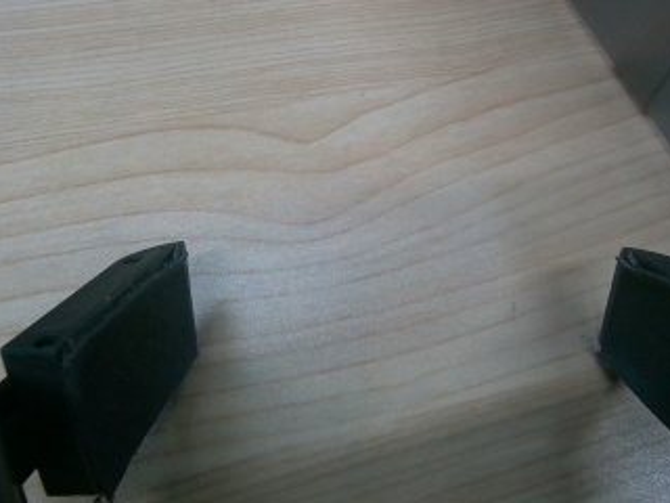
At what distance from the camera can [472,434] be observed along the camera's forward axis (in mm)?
118

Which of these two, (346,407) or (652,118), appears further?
(652,118)

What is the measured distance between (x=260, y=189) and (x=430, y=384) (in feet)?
0.259

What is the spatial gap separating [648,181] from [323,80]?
11.8 cm

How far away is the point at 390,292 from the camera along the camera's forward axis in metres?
0.134

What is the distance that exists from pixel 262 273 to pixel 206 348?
26 mm

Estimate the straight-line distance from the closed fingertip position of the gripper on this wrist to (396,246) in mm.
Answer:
28

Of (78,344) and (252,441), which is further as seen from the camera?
(252,441)

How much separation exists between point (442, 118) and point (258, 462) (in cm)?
12.3

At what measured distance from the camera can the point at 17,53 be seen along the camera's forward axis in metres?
0.170

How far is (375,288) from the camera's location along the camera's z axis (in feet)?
0.440

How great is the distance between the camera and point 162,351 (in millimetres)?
86

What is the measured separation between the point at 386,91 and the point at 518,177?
0.055 meters

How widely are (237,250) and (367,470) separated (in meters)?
0.072

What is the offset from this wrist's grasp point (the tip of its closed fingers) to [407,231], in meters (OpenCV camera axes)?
(0.008, -0.014, 0.028)

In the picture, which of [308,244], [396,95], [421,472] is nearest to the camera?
[421,472]

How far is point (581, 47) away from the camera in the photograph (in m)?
0.171

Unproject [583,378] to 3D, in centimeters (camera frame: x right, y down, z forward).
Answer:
(7.0, 3.6, 12.4)

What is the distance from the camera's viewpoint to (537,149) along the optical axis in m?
0.153

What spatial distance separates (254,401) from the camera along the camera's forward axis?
0.401ft

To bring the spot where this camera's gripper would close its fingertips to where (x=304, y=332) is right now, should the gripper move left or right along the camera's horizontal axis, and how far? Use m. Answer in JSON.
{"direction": "left", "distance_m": 0.023}

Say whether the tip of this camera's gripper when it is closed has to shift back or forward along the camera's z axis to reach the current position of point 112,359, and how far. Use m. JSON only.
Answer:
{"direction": "back", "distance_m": 0.042}

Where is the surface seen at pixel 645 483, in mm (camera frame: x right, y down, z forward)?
(81, 60, 113)

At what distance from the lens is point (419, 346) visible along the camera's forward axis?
12.7 cm

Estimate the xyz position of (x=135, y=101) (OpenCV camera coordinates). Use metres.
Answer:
(-0.069, -0.052, 0.161)

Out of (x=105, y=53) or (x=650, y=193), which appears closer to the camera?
(x=650, y=193)

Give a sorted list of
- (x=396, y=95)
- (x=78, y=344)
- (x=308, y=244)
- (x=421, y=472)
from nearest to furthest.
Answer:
(x=78, y=344)
(x=421, y=472)
(x=308, y=244)
(x=396, y=95)
